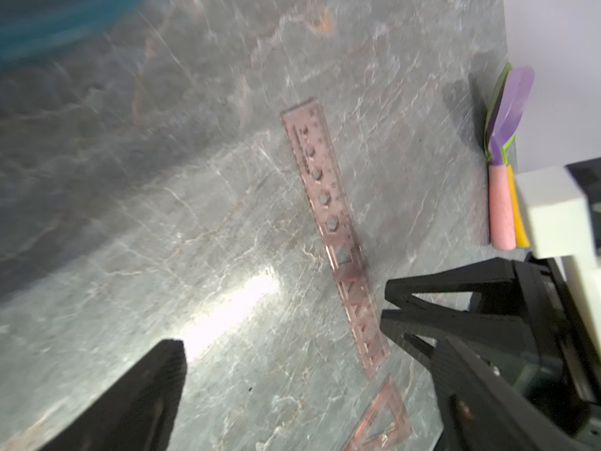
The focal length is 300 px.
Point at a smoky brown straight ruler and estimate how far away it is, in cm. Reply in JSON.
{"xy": [304, 120], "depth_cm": 18.5}
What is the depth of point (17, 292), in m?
0.108
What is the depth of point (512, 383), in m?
0.132
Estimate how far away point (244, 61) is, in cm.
15.8
